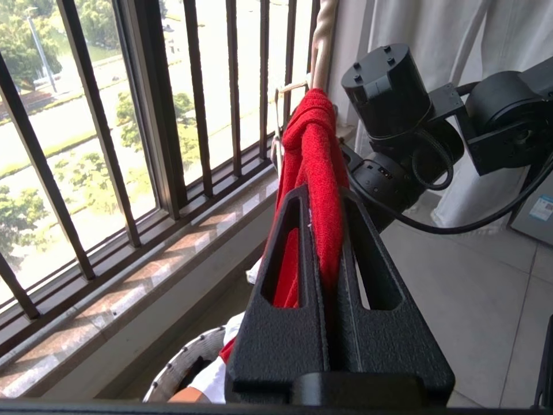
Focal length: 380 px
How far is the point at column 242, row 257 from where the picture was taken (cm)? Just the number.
129.2

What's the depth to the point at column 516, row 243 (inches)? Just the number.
60.1

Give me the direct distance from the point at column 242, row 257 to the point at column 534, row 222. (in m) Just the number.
1.163

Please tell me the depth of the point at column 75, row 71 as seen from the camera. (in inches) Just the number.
27.9

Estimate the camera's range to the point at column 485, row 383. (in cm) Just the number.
106.4

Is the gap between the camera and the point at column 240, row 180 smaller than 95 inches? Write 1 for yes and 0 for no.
1

